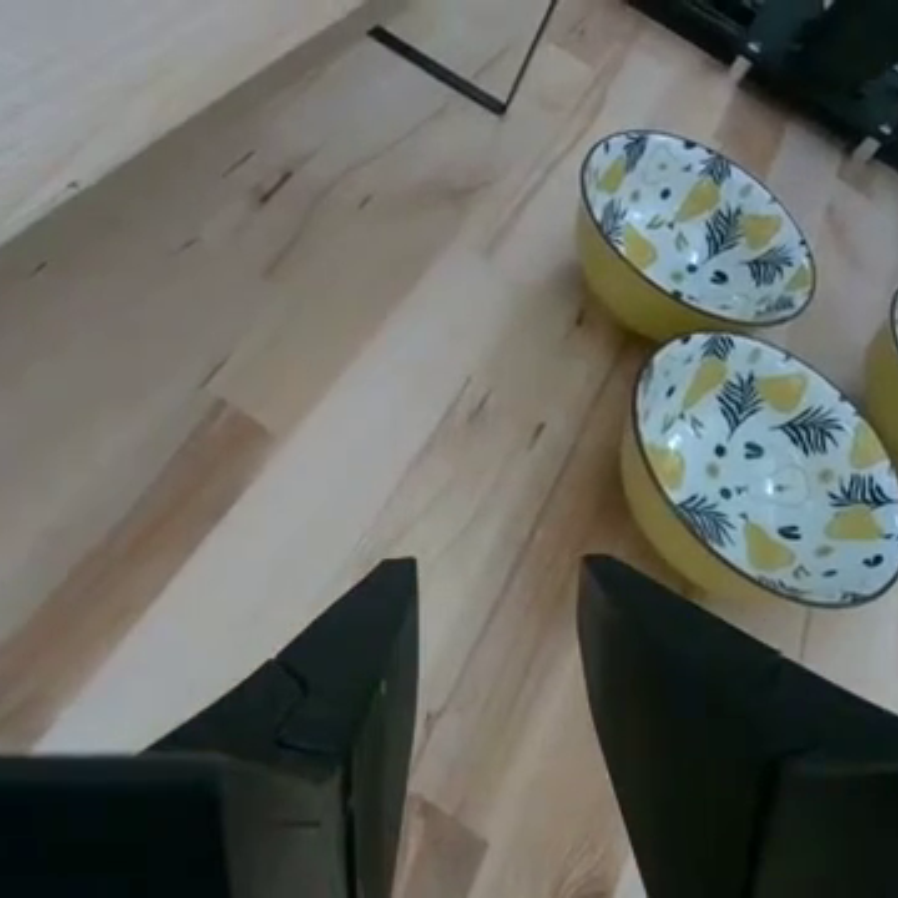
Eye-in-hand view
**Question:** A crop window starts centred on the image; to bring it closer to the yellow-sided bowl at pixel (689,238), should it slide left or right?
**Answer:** Right

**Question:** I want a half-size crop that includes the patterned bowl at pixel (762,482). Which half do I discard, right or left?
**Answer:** Left

